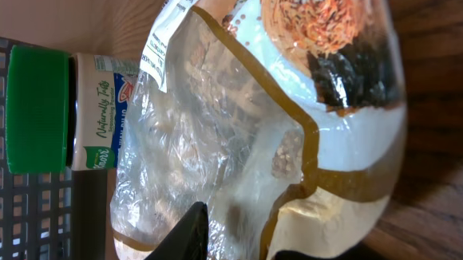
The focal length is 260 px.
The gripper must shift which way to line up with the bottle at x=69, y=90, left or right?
left
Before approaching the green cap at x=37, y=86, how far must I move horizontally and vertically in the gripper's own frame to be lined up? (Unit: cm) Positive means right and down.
[-10.3, -3.3]
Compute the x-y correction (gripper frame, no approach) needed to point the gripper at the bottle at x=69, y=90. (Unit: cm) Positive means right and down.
[-9.3, -2.8]
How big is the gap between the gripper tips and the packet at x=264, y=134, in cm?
3.2
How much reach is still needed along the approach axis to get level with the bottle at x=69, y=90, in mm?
62
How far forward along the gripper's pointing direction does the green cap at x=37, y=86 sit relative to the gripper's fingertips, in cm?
5.4
